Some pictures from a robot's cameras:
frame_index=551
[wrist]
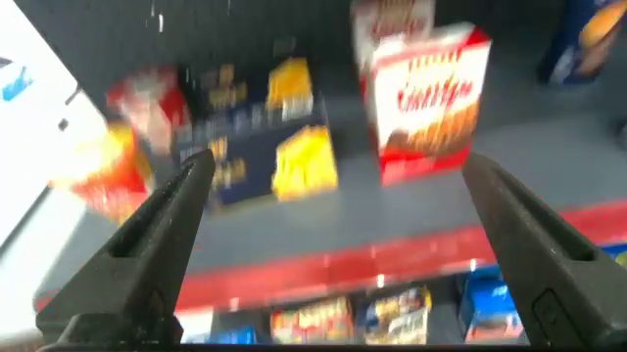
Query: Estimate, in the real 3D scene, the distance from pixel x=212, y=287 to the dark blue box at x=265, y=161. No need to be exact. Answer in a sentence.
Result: The Euclidean distance from pixel x=212, y=287 to the dark blue box at x=265, y=161 measures 142 millimetres.
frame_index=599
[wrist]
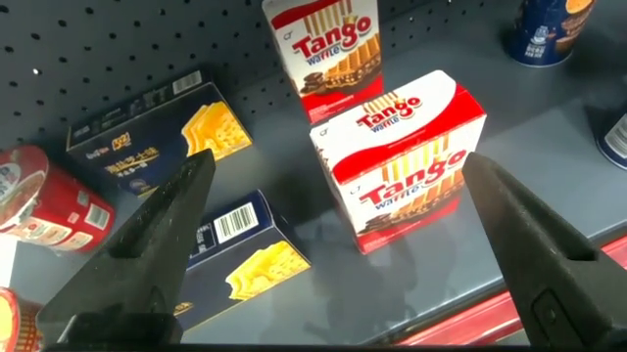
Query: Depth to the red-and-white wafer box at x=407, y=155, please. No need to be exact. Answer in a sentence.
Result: The depth of the red-and-white wafer box at x=407, y=155 is 188 millimetres.
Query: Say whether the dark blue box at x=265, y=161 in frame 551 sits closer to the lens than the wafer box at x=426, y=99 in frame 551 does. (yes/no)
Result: no
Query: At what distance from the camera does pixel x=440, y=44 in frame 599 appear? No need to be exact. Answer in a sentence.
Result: The distance between the lens and pixel x=440, y=44 in frame 599 is 409 millimetres.
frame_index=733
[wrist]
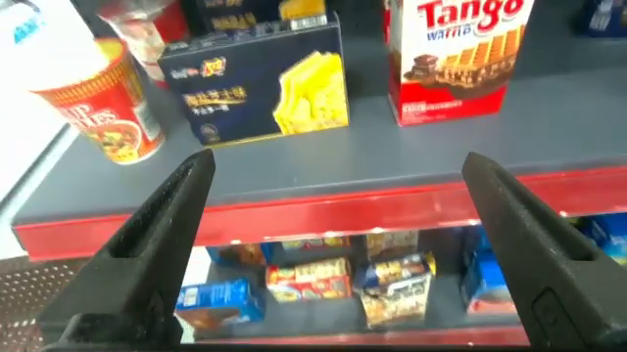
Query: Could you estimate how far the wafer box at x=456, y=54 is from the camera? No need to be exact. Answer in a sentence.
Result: Relative to the camera, the wafer box at x=456, y=54 sits at a depth of 266 millimetres.
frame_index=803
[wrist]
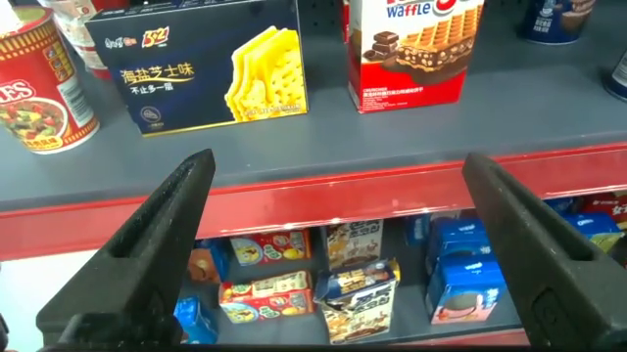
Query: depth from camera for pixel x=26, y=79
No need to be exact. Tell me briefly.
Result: The distance between the lens and pixel x=26, y=79 is 254 millimetres.
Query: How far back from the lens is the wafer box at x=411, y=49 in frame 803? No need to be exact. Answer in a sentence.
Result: The distance from the camera to the wafer box at x=411, y=49 in frame 803 comes out to 268 millimetres.
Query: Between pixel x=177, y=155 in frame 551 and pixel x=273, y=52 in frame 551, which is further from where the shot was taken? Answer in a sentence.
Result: Of pixel x=273, y=52 in frame 551 and pixel x=177, y=155 in frame 551, the more distant from the viewpoint is pixel x=273, y=52 in frame 551.
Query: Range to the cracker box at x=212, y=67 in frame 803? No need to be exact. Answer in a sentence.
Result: The estimated depth of the cracker box at x=212, y=67 in frame 803 from the camera is 270 millimetres.
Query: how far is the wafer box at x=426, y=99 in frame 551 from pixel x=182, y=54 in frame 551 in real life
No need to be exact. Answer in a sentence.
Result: As the crow flies, pixel x=182, y=54 in frame 551 to the wafer box at x=426, y=99 in frame 551 is 360 millimetres.
